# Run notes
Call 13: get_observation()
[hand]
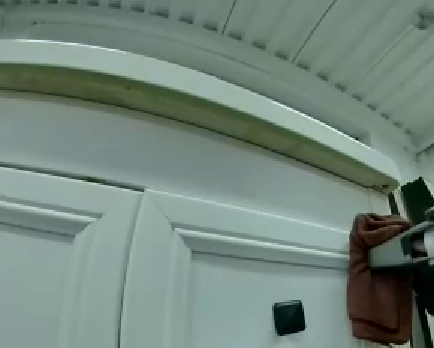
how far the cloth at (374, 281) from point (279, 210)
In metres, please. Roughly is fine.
0.14 m

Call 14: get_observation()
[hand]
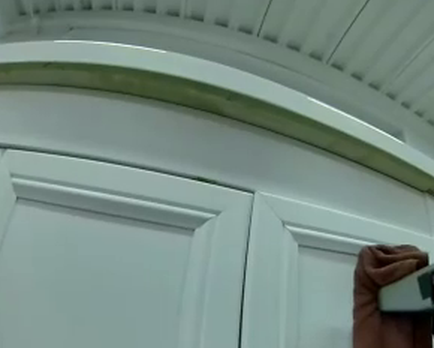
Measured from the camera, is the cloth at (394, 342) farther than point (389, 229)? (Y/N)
N

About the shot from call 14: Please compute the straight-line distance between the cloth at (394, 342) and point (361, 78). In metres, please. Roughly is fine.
2.53 m

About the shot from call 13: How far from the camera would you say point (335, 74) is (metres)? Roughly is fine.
2.07 m

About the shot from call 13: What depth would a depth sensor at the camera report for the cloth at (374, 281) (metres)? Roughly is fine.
0.18 m

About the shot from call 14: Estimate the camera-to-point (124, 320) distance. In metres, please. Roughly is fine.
0.18 m

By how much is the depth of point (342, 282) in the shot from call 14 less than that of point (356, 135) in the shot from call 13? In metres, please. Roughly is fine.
2.00 m

